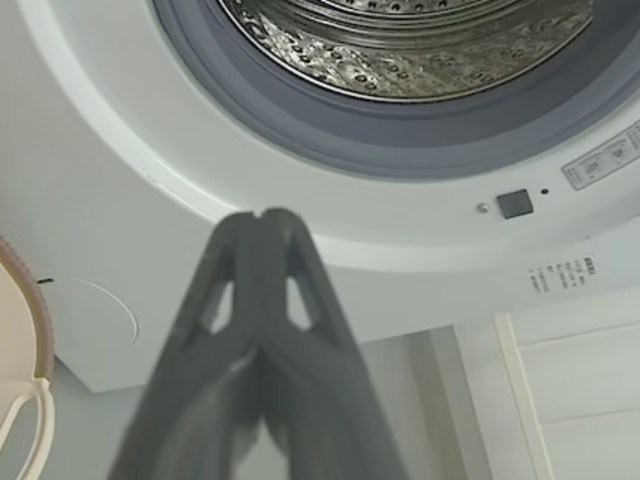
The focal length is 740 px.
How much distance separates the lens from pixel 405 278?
58.6 cm

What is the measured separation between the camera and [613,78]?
18.60 inches

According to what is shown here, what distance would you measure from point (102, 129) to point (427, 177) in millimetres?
236

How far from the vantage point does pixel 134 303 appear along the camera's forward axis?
643 mm

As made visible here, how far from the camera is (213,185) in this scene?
1.836 feet

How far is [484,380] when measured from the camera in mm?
2209

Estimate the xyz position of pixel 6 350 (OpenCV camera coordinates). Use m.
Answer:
(-0.229, 0.081, 0.539)

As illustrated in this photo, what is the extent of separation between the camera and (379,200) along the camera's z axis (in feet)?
1.83

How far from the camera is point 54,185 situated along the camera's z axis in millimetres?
555

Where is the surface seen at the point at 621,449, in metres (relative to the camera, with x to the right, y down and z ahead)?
(0.787, 0.548, 2.006)

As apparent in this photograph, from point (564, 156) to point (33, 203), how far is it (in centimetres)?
39.7

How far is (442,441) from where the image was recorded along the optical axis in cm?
200.1

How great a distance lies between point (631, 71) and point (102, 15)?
342 millimetres

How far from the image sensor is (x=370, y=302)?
23.95 inches

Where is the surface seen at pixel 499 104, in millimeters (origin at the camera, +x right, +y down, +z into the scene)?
(126, -95, 520)
